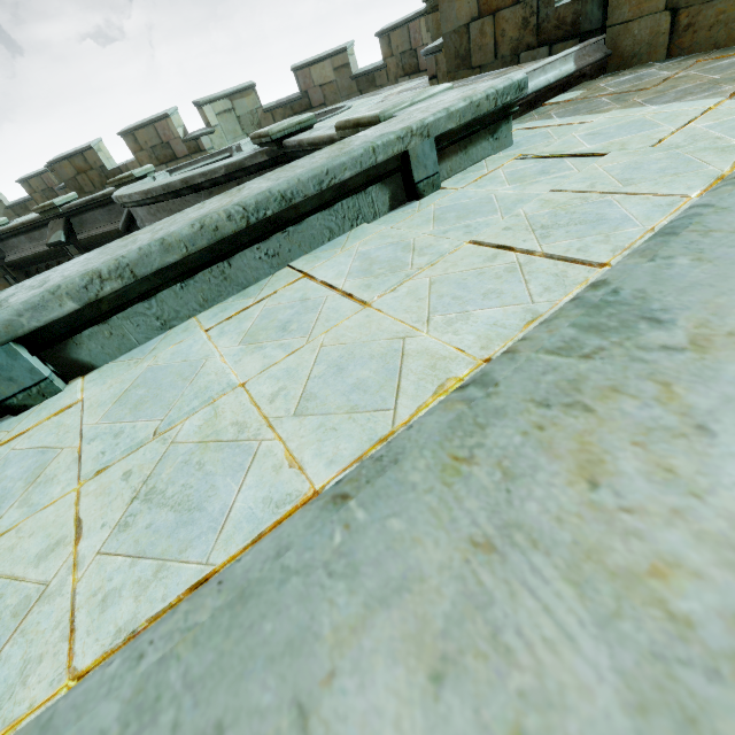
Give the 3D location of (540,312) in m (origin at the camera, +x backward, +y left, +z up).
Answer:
(-1.62, -0.76, 0.24)

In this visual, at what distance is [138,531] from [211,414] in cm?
57

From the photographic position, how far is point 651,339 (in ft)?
1.81

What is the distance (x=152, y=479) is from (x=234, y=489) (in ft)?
1.45

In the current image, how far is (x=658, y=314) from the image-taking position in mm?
587

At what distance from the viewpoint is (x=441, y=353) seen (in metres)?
1.61

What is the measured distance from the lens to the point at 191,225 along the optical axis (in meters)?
2.45

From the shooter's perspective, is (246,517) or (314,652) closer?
(314,652)

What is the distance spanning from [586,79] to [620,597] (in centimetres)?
699

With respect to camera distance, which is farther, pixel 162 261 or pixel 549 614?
pixel 162 261

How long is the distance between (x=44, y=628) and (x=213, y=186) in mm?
7330

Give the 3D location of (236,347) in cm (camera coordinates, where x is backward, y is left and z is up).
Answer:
(-222, 79, 12)

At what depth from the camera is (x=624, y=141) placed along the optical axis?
9.52 ft

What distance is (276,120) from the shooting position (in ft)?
45.6

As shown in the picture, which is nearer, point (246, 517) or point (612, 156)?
point (246, 517)

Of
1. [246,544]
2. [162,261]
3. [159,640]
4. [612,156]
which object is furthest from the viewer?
[612,156]

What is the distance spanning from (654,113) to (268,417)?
4163 millimetres

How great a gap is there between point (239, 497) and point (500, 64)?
26.7 ft

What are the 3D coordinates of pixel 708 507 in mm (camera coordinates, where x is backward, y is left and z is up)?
(-368, -341, -140)

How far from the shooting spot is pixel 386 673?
0.34m

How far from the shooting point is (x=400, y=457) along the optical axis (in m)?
0.52

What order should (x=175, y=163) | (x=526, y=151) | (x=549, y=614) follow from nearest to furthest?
(x=549, y=614), (x=526, y=151), (x=175, y=163)

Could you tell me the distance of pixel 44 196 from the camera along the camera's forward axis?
18.7 m
